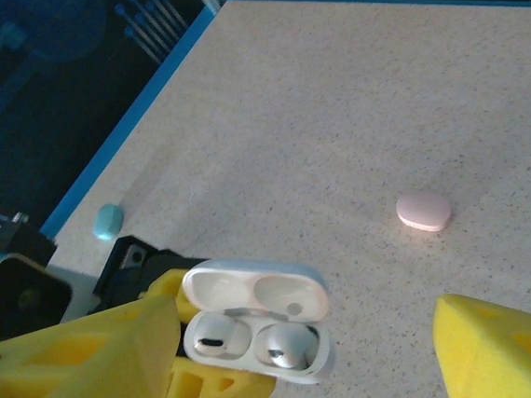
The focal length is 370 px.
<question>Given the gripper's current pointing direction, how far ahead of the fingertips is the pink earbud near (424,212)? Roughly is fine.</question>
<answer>28cm.</answer>
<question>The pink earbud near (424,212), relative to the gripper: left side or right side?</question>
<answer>Right.</answer>
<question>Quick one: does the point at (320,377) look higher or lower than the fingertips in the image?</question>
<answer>Lower.</answer>
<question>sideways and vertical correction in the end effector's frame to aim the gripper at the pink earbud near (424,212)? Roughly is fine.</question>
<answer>Right by 13cm, down by 14cm.</answer>
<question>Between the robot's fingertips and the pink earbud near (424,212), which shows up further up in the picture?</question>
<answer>The pink earbud near (424,212).</answer>
